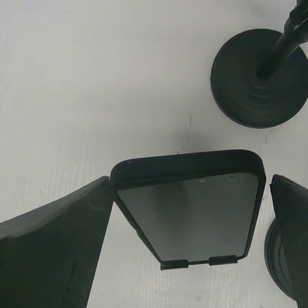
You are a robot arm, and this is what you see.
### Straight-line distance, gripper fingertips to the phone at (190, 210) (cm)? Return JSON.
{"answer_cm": 1.6}

